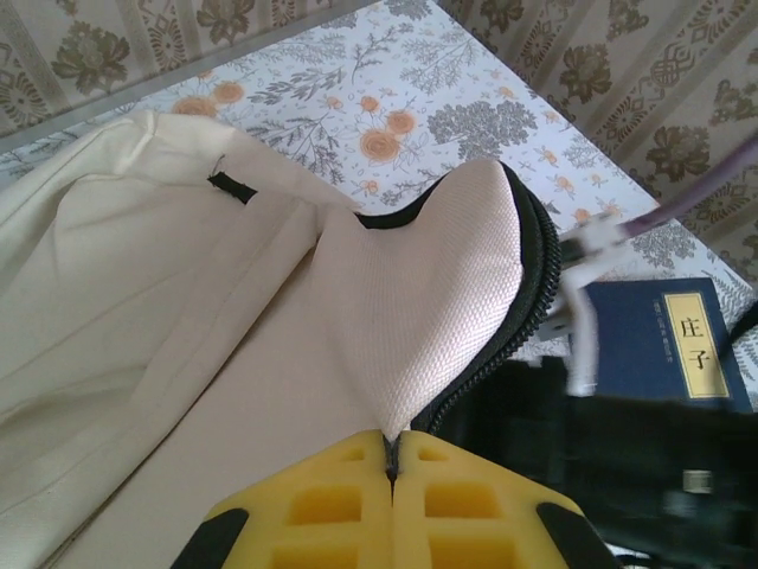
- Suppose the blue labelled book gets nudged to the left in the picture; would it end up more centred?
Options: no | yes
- yes
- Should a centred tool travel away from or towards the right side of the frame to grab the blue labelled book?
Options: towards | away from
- towards
